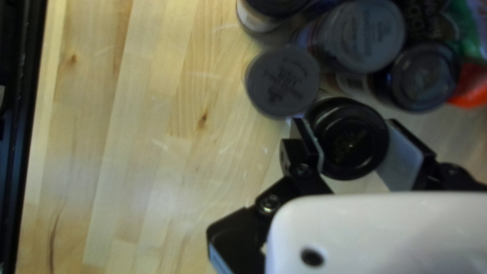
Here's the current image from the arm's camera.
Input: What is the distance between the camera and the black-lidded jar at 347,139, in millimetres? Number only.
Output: 154
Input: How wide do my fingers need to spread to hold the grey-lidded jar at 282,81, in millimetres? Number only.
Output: 43
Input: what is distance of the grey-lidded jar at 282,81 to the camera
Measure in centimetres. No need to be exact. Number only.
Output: 15
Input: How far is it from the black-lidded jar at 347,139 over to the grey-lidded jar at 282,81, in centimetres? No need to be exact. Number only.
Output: 5
